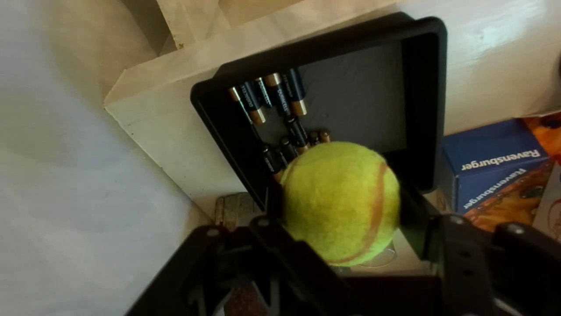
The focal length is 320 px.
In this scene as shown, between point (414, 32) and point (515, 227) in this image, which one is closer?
point (515, 227)

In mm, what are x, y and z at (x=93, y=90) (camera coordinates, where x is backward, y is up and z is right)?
(-287, 62, -169)

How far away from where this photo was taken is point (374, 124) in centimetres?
28.4

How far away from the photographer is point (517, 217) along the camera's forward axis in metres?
0.323

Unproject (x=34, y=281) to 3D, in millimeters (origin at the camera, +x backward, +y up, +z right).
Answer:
(-203, -77, -157)

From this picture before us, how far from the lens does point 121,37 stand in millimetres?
336

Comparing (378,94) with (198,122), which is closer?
(378,94)

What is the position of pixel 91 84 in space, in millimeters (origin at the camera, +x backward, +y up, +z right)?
(-286, 67, -170)

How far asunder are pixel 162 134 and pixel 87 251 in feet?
0.396

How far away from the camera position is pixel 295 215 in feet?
0.488

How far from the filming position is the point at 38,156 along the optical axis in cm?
22.5

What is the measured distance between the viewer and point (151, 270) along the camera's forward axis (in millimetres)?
305

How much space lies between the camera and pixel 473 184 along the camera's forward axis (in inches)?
11.15

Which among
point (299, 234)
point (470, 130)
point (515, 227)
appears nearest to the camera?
point (515, 227)

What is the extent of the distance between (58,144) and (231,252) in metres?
0.203

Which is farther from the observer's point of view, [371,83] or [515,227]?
[371,83]

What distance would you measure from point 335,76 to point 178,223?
0.239m

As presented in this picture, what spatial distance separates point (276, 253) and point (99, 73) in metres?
0.285

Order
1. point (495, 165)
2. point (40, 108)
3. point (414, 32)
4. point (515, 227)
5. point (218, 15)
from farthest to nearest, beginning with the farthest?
point (218, 15) → point (495, 165) → point (40, 108) → point (414, 32) → point (515, 227)

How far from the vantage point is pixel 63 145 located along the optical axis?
24.6cm

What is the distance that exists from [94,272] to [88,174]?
0.077 m

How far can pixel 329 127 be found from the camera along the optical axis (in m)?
0.287

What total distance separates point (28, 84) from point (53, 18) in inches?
2.76
